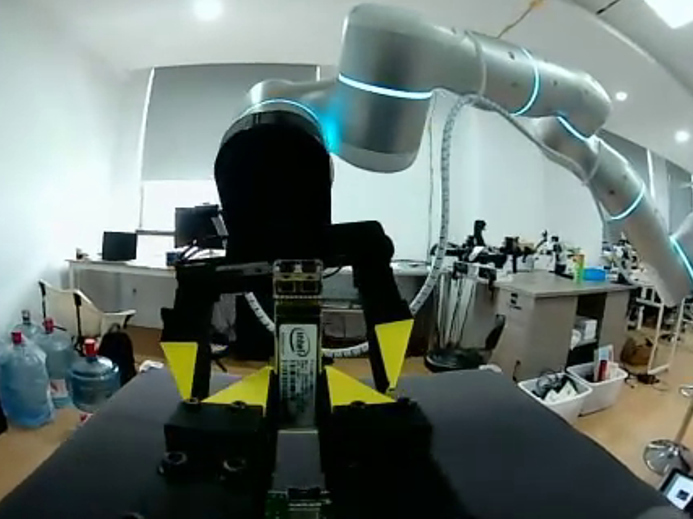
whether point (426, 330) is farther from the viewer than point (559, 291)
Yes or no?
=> yes
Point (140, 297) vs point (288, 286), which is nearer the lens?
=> point (288, 286)
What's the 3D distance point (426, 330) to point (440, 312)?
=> about 0.30 metres
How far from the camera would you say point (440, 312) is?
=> about 2.69 metres
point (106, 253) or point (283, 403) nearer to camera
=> point (283, 403)
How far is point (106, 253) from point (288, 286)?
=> about 2.71 metres
